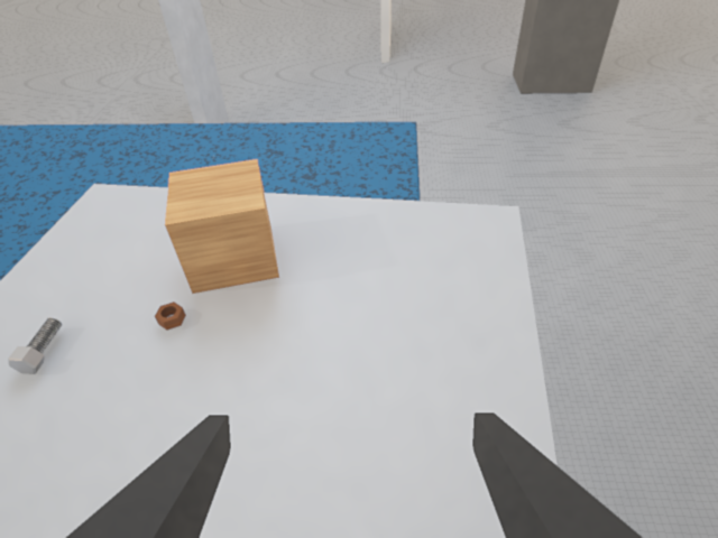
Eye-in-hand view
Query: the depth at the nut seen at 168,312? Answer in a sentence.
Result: That's 32.5 centimetres.
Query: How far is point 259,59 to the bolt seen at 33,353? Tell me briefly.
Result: Straight line: 250.4 centimetres.
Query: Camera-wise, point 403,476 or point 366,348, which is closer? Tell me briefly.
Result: Closer: point 403,476
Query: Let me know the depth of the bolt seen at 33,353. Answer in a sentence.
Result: It's 29.2 centimetres away.
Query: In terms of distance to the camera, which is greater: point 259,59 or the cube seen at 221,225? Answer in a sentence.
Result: Point 259,59 is farther.
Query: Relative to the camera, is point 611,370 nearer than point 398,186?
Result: no
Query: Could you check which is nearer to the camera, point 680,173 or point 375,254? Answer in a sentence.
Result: I'd say point 375,254.
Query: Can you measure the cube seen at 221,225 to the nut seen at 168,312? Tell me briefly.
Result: About 7.1 centimetres.
